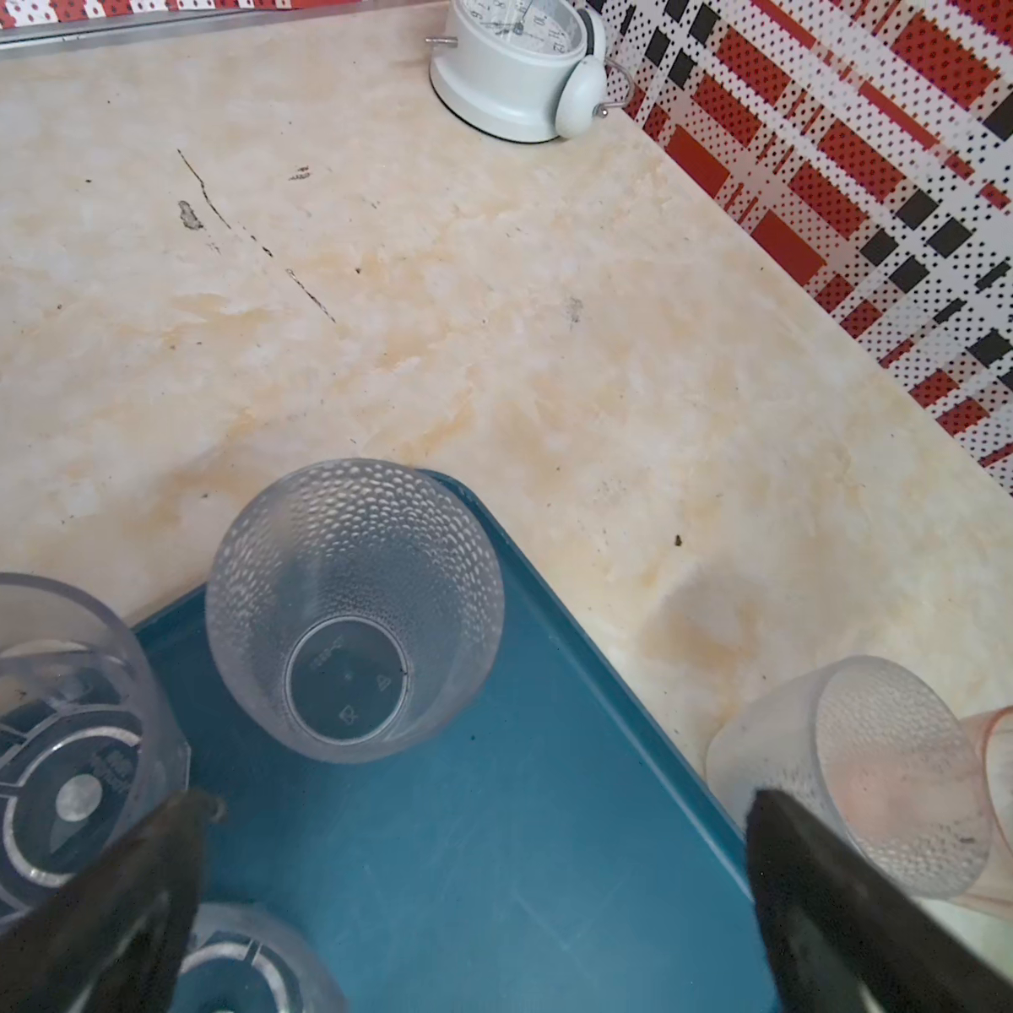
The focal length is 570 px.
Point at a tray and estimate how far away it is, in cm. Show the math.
Pixel: (517, 867)
Opposite edges: (266, 908), (649, 717)
Size in the image = √((649 - 266)² + (908 - 717)²) = 428 px
True size ≈ 16.9 cm
Depth = focal length · true size / size in the image = 570 · 16.9 / 428 = 22.5 cm
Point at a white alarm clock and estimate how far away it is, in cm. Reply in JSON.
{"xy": [517, 57], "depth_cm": 39.4}
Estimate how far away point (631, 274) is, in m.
0.407
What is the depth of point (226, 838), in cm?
20.4
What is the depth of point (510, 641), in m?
0.263
